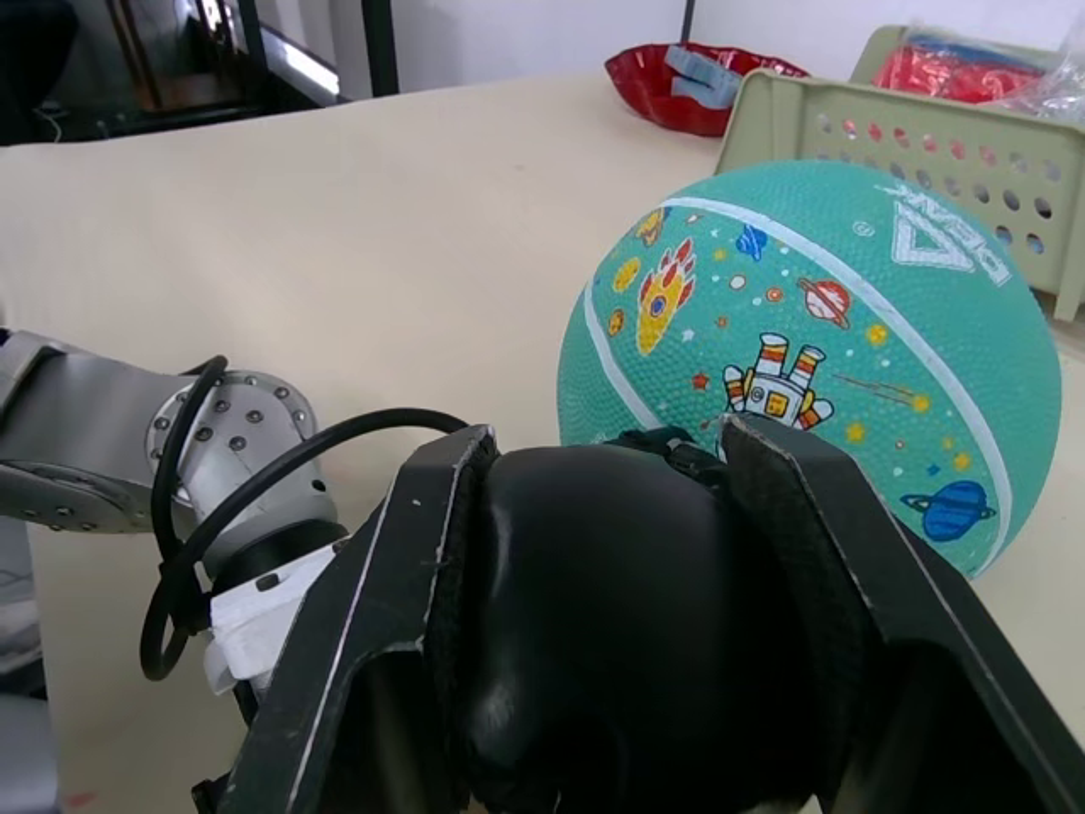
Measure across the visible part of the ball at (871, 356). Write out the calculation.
Real span: about 15.5 cm
Edges: (599, 267), (1059, 418)
Span in pixels = sqrt((1059 - 599)^2 + (418 - 267)^2) = 484 px
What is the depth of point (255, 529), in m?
0.218
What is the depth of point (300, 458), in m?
0.199
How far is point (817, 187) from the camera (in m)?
0.213
